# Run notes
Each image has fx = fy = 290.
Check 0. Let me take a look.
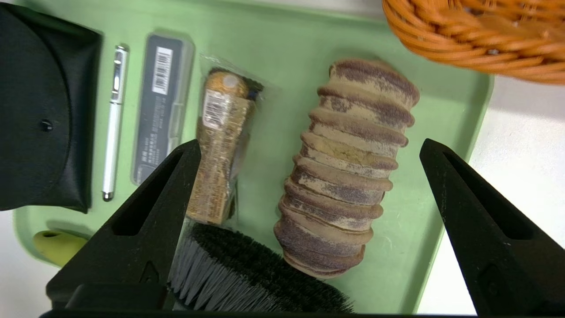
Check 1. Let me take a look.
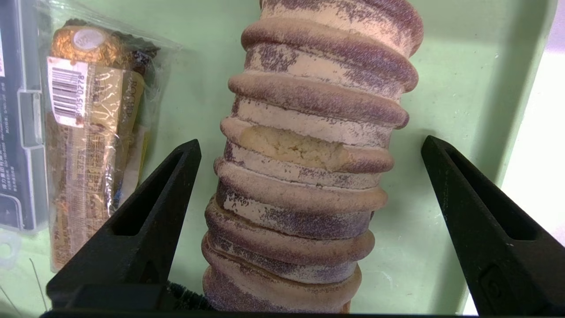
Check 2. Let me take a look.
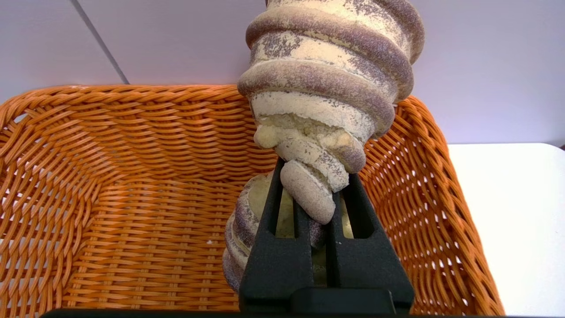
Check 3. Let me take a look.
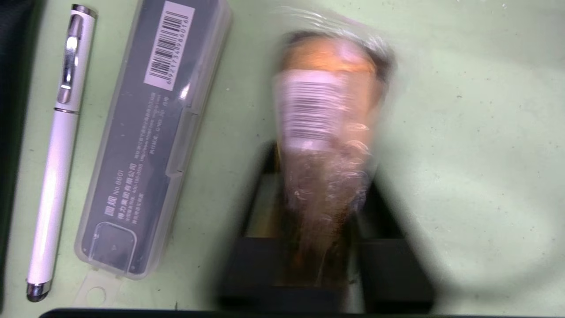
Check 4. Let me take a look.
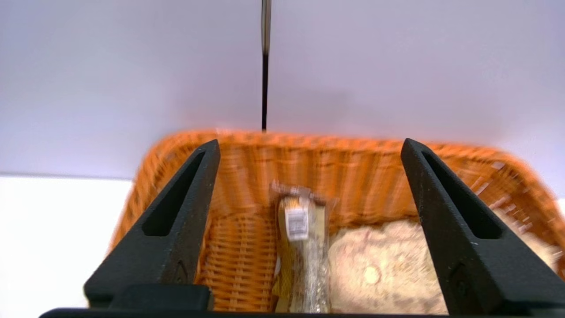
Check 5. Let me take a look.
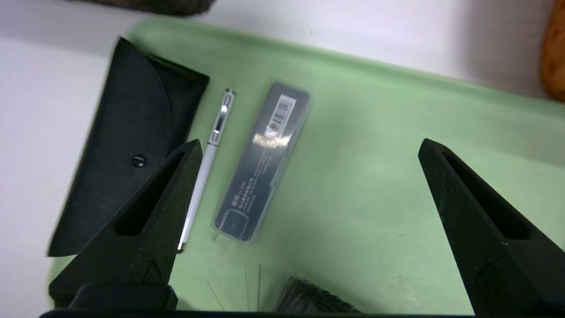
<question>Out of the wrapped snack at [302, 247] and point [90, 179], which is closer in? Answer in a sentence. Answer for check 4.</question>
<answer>The wrapped snack at [302, 247] is nearer the lens.</answer>
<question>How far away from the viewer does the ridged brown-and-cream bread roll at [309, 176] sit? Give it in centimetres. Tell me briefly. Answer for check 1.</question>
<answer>Close to 9.5 cm.</answer>
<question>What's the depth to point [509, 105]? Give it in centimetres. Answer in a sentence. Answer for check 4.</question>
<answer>I'd estimate 20.2 cm.</answer>
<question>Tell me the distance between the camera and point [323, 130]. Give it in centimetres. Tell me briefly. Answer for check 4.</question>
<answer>22.7 cm.</answer>
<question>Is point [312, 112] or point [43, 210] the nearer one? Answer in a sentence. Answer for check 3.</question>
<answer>Point [312, 112] is nearer.</answer>
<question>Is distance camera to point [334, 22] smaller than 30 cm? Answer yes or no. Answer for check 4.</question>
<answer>Yes</answer>
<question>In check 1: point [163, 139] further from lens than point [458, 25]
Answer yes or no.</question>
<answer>Yes</answer>
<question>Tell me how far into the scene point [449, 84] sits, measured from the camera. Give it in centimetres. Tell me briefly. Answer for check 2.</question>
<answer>About 21.7 cm from the camera.</answer>
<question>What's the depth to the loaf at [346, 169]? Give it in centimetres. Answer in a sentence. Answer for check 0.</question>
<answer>It's about 18.0 cm away.</answer>
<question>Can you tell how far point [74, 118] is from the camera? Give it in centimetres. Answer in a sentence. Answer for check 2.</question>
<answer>Point [74, 118] sits about 20.5 cm away.</answer>
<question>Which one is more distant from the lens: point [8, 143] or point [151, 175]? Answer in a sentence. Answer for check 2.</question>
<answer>Point [151, 175] sits farther back.</answer>
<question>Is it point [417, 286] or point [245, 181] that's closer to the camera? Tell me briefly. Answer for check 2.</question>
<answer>Point [417, 286], I think.</answer>
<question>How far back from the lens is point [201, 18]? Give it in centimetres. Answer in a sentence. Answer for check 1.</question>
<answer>The depth is 13.4 cm.</answer>
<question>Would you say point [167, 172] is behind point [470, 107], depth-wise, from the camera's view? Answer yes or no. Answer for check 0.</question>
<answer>No</answer>
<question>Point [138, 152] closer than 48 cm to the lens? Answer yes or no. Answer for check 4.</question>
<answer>Yes</answer>
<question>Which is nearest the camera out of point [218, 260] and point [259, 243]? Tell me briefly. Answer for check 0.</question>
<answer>Closer: point [218, 260]</answer>
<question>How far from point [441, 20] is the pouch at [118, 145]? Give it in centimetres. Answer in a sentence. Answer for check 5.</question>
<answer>The distance is about 27.4 cm.</answer>
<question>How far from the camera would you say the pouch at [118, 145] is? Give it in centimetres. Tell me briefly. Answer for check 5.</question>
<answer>Around 21.1 cm.</answer>
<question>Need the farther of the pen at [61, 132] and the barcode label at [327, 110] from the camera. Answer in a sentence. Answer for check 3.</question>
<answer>The farther one is the pen.</answer>
